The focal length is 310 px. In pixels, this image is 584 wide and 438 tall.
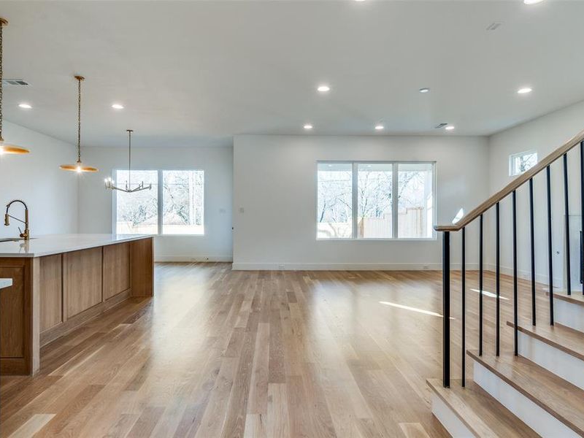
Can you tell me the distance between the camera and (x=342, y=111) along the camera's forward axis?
519cm

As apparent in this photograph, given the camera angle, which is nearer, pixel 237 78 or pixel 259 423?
pixel 259 423

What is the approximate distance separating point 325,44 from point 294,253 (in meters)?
4.48

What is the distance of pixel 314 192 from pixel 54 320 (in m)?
5.09

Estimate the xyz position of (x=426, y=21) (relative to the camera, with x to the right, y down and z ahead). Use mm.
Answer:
(1200, -1767, 2802)

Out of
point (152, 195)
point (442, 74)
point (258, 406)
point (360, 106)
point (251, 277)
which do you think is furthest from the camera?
point (152, 195)

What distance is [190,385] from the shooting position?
2.13 metres

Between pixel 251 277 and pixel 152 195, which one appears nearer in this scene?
pixel 251 277

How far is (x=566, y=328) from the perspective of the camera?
6.20 ft

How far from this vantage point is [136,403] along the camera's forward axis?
190 centimetres

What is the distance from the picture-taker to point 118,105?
478 centimetres

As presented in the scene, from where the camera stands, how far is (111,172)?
7879mm

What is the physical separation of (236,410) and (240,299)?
2.53 metres

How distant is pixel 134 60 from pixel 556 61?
476 cm

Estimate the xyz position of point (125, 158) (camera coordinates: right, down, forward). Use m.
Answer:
(-4.36, -1.60, 7.90)

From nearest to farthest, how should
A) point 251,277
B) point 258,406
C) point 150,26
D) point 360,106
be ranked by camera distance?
point 258,406 < point 150,26 < point 360,106 < point 251,277

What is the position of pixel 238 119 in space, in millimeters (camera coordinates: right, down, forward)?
(-988, -1822, 5591)

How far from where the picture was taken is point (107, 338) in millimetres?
2916

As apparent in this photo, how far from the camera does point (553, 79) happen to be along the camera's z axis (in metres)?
4.10

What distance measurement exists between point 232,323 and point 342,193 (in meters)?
4.38

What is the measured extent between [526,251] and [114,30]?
716cm

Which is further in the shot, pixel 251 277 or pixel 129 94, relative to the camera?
pixel 251 277

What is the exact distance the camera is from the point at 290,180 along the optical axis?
22.3 feet
